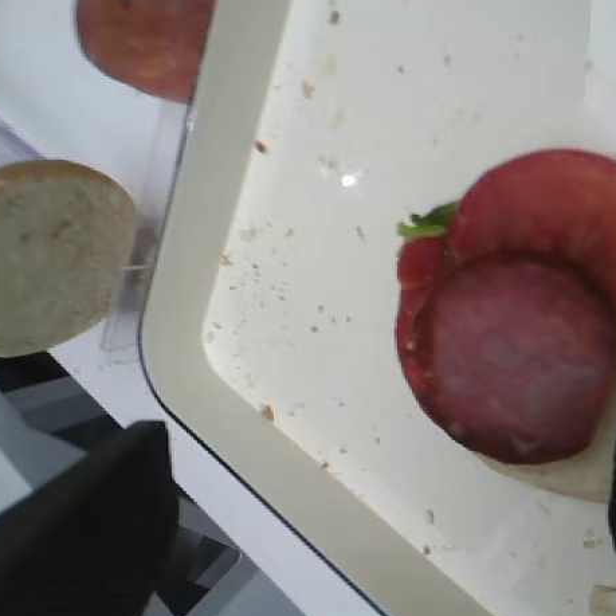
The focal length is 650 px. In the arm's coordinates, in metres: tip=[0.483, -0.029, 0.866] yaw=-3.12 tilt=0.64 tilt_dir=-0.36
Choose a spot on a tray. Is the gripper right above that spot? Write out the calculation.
Tray: pixel (353, 116)
Spot straight below the gripper: (521, 393)
Offset right in the image ~ -0.074 m
Offset up in the image ~ 0.076 m
Image right, in the arm's axes = (cos(yaw), sin(yaw)) = (cos(-3.12), sin(-3.12)) = (-1.000, -0.022)
Image up, in the arm's axes = (-sin(yaw), cos(yaw)) = (0.022, -1.000)
Move = offset right * image right + offset up * image up = -0.074 * (-1.000, -0.022) + 0.076 * (0.022, -1.000) = (0.076, -0.074) m
Target = tip + move = (0.483, -0.029) + (0.076, -0.074) = (0.559, -0.103) m
Distance to move = sqrt(0.076**2 + (-0.074)**2) = 0.106 m
Lined up (within 0.02 m)? 0.106 >= 0.02, so no
